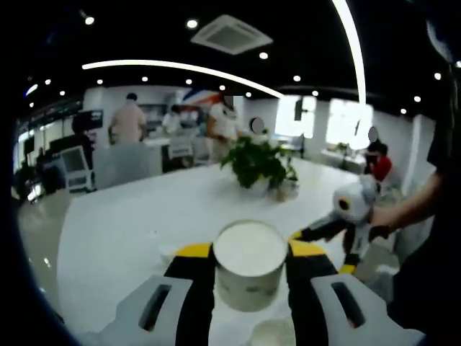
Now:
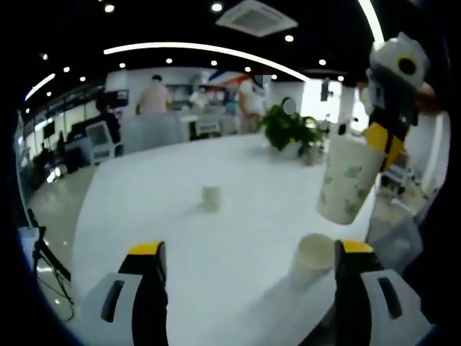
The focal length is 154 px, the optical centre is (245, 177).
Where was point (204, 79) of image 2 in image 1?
[179, 99]
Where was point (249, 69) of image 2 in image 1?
[224, 88]
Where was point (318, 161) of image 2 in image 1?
[290, 195]
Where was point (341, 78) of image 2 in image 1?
[316, 93]
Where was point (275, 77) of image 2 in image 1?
[249, 95]
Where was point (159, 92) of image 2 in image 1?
[132, 114]
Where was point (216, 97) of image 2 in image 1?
[190, 117]
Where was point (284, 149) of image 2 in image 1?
[252, 186]
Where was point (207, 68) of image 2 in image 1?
[182, 87]
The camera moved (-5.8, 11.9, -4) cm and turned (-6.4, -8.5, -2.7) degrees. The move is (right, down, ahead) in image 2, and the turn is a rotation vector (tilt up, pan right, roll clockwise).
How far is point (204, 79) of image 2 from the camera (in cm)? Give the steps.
Match in image 1: (179, 99)
Lens distortion: too large to triangulate
Estimated depth ≈ 432.2 cm
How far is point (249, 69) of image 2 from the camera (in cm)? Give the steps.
Match in image 1: (224, 88)
Lens distortion: too large to triangulate
Estimated depth ≈ 494.1 cm
